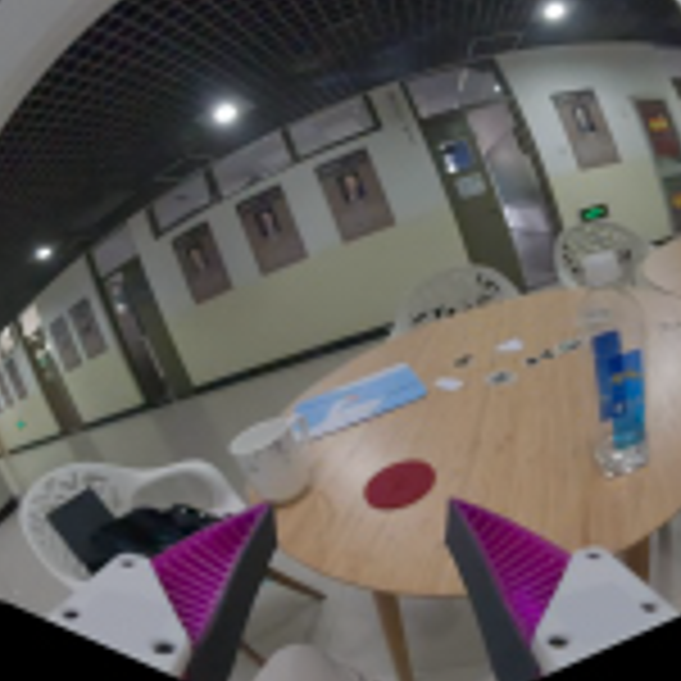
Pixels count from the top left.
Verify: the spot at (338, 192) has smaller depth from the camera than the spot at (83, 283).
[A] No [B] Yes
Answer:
B
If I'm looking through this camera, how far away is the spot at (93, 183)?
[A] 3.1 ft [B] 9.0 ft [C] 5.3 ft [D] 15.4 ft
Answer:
B
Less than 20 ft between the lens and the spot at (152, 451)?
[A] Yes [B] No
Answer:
A
